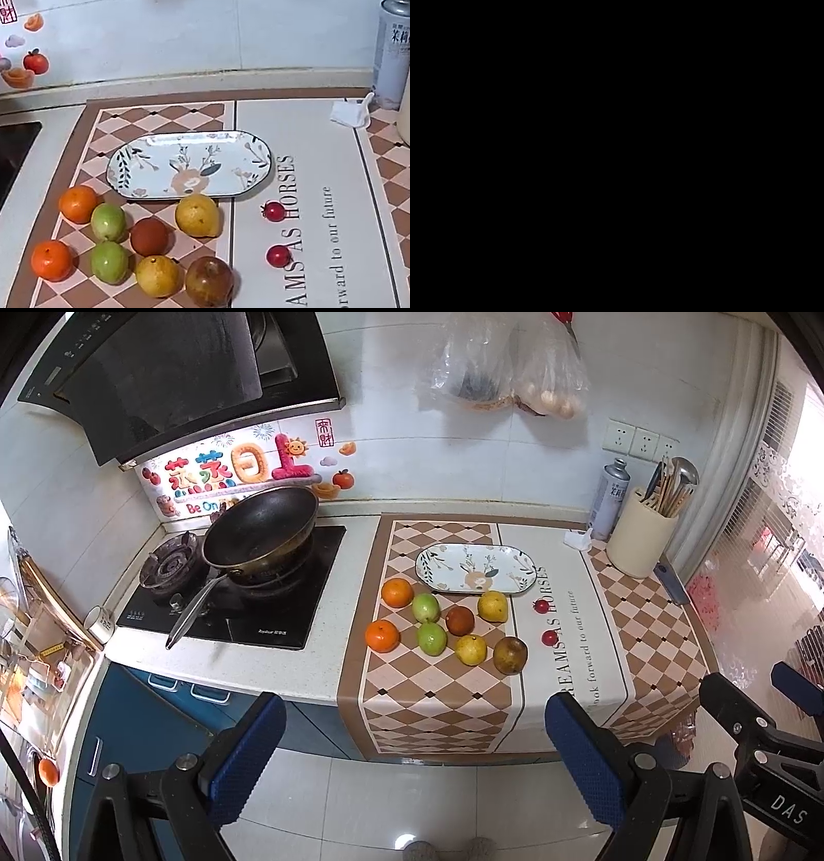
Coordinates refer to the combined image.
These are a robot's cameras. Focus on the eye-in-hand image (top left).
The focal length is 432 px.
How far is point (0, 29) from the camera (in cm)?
77.0
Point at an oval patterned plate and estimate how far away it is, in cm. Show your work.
Pixel: (139, 167)
Edge pixels: (106, 170), (273, 162)
Size in pixels = √((273 - 106)² + (170 - 162)²) = 167 px
True size ≈ 28.5 cm
Distance from the camera = focal length · true size / size in pixels = 432 · 28.5 / 167 = 73.7 cm
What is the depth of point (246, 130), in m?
0.799
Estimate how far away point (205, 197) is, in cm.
62.6
